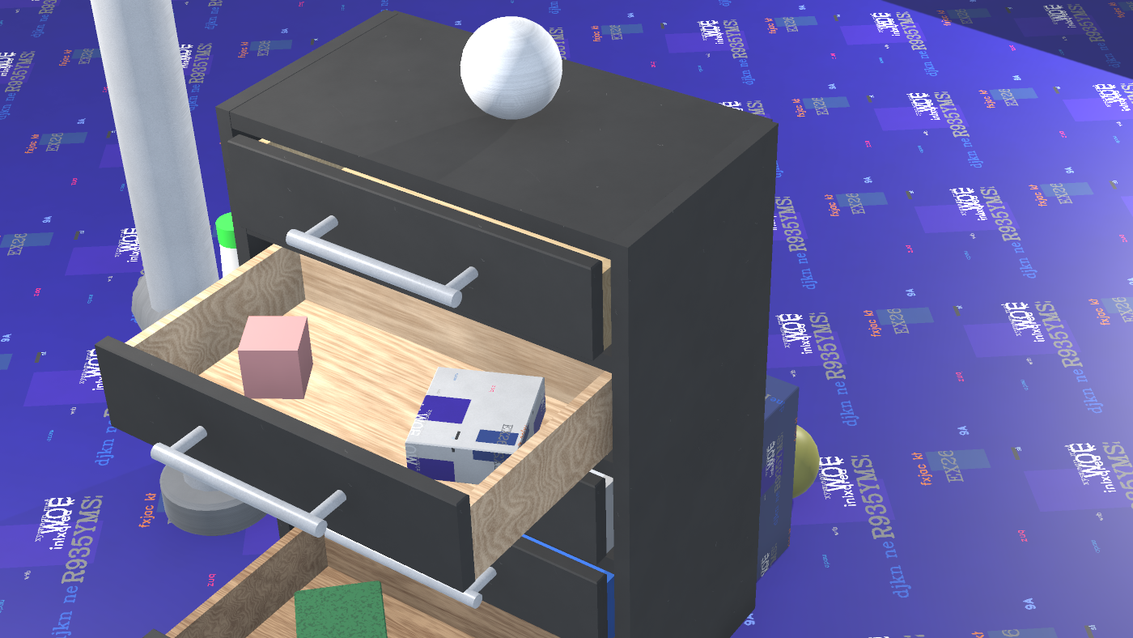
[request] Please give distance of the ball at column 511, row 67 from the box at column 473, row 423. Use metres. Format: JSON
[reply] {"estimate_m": 0.23}
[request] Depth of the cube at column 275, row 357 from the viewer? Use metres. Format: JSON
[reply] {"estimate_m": 1.21}
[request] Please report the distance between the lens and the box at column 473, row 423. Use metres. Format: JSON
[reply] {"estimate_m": 1.15}
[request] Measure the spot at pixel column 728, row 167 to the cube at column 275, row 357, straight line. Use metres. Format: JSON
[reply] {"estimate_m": 0.33}
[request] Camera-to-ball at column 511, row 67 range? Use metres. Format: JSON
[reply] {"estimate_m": 1.16}
